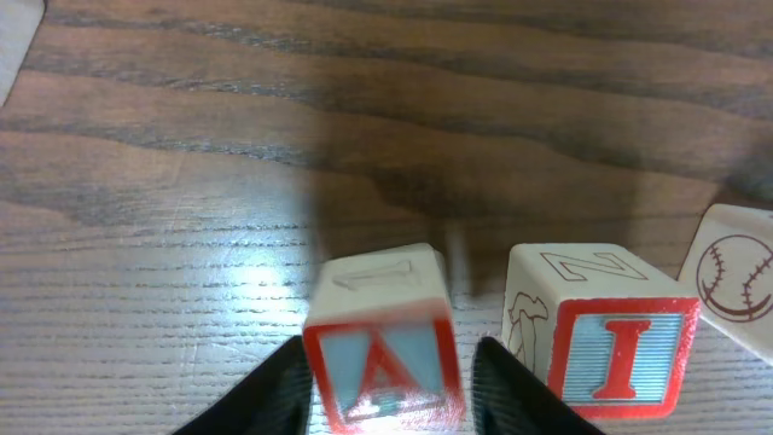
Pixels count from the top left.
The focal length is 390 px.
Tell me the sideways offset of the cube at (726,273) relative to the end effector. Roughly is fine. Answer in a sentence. I need to move sideways to line up with the cube at (726,273), and the move is 8 centimetres right.
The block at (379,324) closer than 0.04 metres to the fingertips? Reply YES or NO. YES
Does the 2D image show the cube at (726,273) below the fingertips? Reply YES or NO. NO.
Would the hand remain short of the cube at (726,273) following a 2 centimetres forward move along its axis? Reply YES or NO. NO
